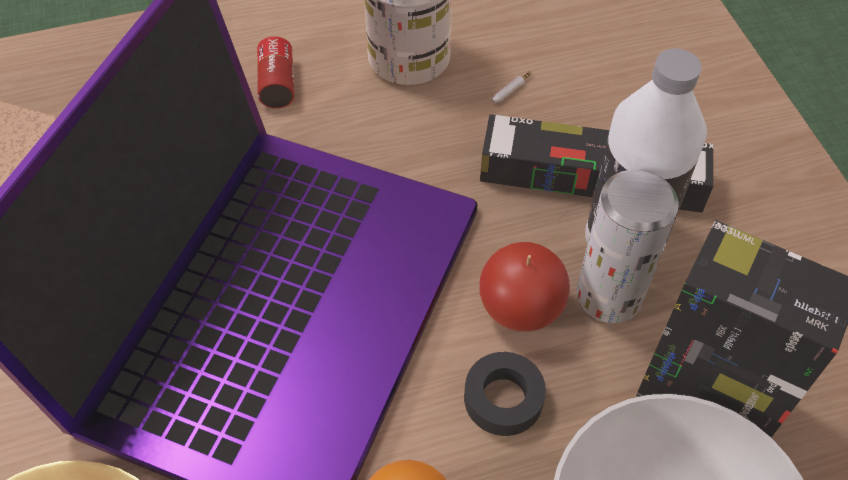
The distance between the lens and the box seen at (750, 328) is 57.1 centimetres.
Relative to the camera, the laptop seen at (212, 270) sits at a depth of 75.3 centimetres.
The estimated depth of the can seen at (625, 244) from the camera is 64.9 centimetres.
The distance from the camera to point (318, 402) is 69.0 centimetres.
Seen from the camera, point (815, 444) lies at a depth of 68.5 centimetres.
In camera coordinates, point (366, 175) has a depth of 81.0 centimetres.
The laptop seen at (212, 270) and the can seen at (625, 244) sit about 32.6 centimetres from each other.
